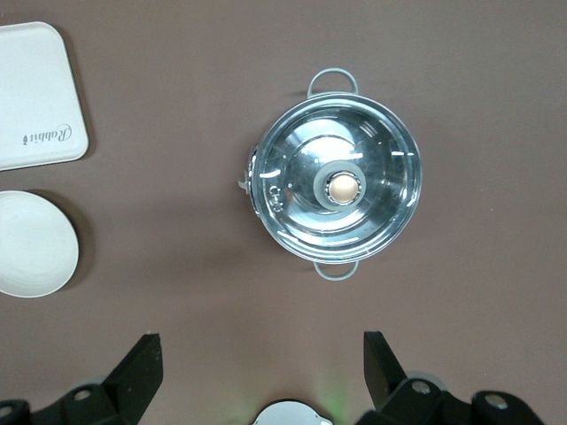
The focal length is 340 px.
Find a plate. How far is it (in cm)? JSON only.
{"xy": [38, 236], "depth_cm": 62.2}
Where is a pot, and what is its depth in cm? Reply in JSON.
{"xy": [331, 183], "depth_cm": 43.5}
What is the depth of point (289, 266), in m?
0.649
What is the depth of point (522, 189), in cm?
62.7
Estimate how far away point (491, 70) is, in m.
0.582
